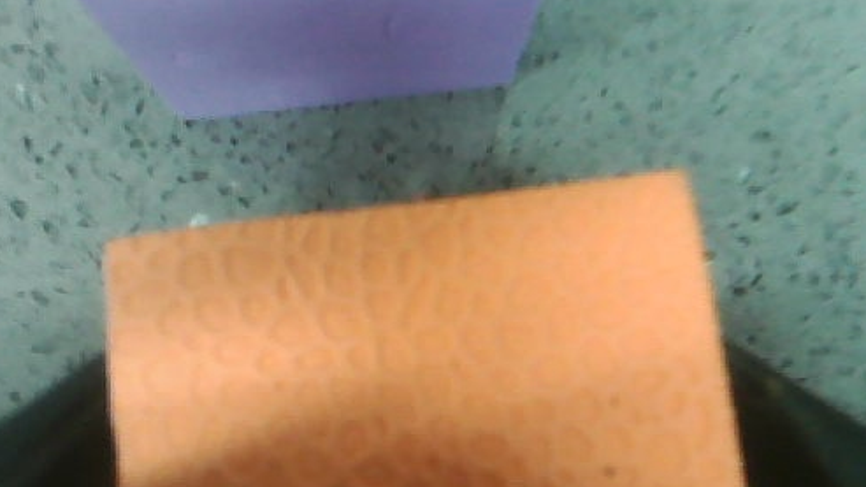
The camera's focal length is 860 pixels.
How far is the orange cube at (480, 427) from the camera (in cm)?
7.9
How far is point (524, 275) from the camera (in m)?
0.086
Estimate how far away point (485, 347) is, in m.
0.083
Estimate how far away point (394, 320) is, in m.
0.084
